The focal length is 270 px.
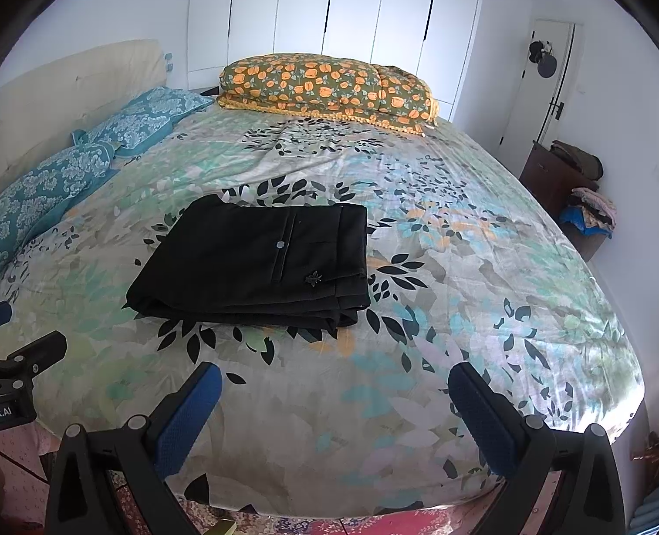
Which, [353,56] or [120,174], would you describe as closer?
[120,174]

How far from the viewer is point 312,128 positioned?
882 mm

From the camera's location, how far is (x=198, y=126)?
0.890 meters

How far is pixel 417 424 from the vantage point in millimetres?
224

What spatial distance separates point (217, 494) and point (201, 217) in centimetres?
38.3

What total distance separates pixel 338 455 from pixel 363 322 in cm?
16.2

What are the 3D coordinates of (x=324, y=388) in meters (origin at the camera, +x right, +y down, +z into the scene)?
(-0.005, 0.123, 0.252)

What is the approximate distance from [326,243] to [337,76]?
0.879 m

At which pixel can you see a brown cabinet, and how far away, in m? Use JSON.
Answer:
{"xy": [552, 179], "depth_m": 1.253}

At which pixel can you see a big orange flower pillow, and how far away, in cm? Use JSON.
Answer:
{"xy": [329, 90], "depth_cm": 87.9}

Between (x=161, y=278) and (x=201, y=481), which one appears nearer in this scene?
(x=201, y=481)

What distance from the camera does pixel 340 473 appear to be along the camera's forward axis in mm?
190

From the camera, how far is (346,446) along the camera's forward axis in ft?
0.681

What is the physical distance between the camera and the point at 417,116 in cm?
90.1

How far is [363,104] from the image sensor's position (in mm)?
912

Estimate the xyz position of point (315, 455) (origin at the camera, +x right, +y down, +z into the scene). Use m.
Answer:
(-0.013, 0.170, 0.201)

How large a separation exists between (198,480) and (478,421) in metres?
0.247

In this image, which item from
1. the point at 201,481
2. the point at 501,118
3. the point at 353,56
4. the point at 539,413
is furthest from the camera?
the point at 501,118

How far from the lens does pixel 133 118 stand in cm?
73.4
